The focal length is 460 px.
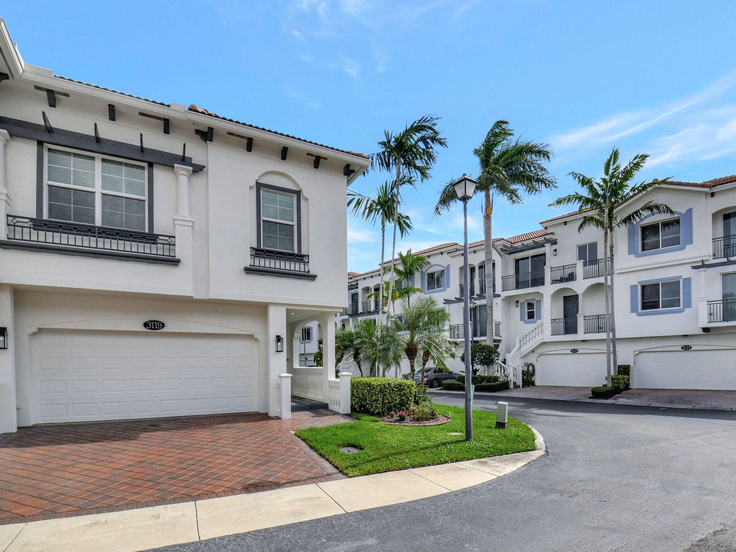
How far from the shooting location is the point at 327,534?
518 cm

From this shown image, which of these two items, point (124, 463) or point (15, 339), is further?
point (15, 339)

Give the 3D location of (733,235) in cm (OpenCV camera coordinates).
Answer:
(1695, -186, 2094)

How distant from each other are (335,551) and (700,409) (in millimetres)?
16888

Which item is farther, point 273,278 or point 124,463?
point 273,278

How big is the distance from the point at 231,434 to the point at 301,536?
213 inches

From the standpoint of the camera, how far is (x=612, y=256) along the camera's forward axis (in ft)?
73.3

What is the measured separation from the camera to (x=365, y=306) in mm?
41289

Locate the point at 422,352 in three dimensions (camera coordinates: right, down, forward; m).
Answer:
(2.19, 3.07, 18.36)

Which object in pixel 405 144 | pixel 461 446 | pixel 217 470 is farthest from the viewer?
pixel 405 144

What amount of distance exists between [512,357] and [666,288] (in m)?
8.84

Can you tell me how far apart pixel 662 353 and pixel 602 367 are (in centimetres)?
307

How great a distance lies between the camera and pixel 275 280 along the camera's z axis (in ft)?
41.4

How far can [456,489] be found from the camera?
6722 mm

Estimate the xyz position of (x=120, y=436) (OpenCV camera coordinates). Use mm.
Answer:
(-5132, 3331, 9568)

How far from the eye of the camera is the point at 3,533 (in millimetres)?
5151

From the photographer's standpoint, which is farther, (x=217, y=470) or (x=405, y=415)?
(x=405, y=415)

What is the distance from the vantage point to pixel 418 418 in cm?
1210

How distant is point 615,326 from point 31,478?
24.1m

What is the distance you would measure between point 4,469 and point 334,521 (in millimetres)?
5484

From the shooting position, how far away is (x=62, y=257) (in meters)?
10.1

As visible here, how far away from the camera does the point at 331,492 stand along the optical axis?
6564 millimetres

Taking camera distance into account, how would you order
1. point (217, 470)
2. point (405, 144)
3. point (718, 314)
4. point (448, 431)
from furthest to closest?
point (718, 314) > point (405, 144) > point (448, 431) > point (217, 470)
